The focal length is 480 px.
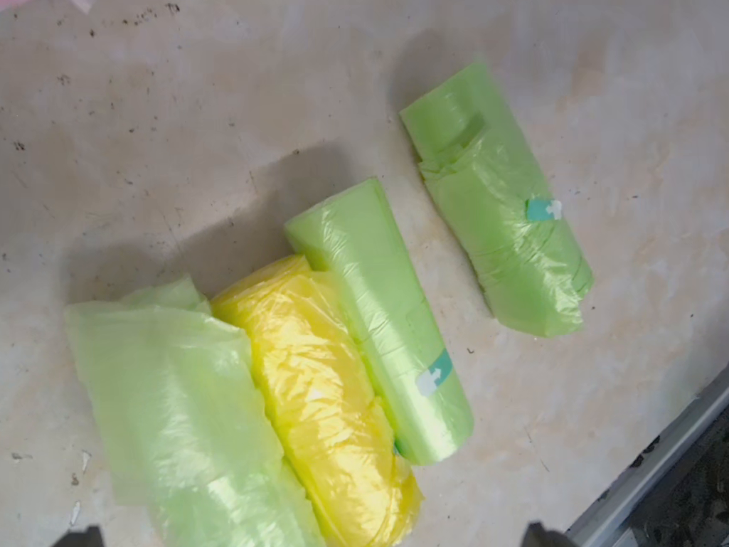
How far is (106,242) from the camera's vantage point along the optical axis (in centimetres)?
19.9

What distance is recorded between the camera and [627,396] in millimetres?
367

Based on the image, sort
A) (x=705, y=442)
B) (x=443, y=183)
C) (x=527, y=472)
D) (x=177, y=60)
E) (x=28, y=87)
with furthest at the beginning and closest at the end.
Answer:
1. (x=705, y=442)
2. (x=527, y=472)
3. (x=443, y=183)
4. (x=177, y=60)
5. (x=28, y=87)

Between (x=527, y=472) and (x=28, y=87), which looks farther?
(x=527, y=472)

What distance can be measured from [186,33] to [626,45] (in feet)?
1.01

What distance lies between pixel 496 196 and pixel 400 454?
0.414ft

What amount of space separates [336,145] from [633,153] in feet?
0.77

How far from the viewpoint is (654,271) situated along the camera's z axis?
1.256ft

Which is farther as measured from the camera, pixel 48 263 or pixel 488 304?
pixel 488 304

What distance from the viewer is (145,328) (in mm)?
154

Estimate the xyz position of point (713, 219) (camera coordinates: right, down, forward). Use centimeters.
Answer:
(26.9, -4.0, 41.8)

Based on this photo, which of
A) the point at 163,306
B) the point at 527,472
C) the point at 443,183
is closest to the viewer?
the point at 163,306

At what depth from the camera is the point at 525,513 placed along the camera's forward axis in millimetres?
319

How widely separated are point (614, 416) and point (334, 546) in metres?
0.24

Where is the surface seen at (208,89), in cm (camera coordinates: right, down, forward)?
(-7.6, -8.2, 22.2)

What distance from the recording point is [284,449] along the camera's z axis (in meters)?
0.20

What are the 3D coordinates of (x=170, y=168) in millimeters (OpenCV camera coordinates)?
(-91, -45, 213)

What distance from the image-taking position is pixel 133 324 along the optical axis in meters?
0.15

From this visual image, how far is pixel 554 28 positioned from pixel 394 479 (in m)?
0.28

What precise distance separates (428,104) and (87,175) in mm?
164

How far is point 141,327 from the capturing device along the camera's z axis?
15.4 cm

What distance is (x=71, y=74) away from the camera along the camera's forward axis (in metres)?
0.19
